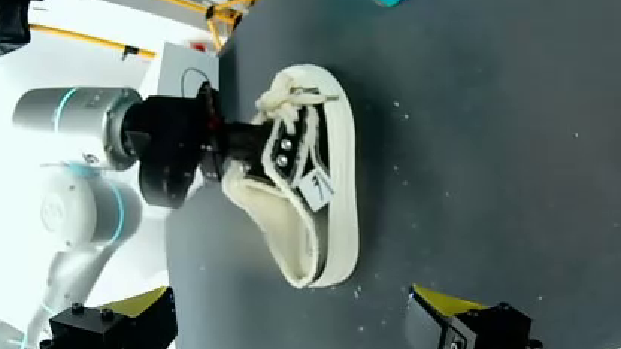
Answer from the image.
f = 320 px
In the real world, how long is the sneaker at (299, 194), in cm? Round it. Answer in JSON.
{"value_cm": 24}
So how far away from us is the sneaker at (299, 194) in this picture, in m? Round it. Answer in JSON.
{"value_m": 0.30}
